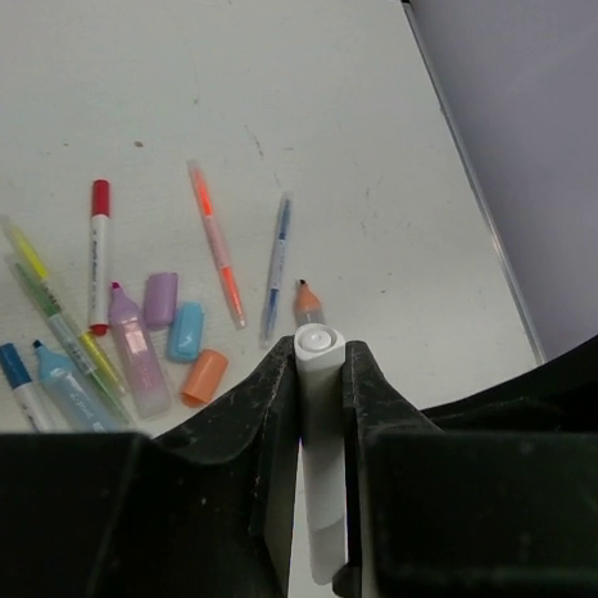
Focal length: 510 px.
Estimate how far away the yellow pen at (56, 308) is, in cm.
36.7
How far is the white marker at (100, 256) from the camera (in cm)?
40.5
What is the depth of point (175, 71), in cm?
45.9
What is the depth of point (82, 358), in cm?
35.9
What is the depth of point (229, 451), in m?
0.069
